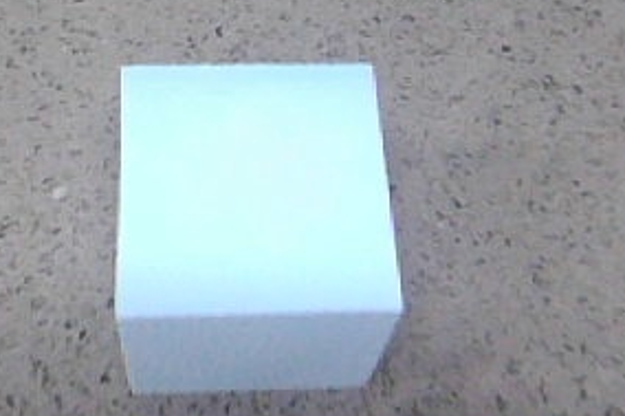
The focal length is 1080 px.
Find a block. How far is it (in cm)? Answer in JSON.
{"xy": [258, 252], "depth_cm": 23.0}
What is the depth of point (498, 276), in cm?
29.5
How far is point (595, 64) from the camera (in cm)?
32.9
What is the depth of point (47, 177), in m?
0.302
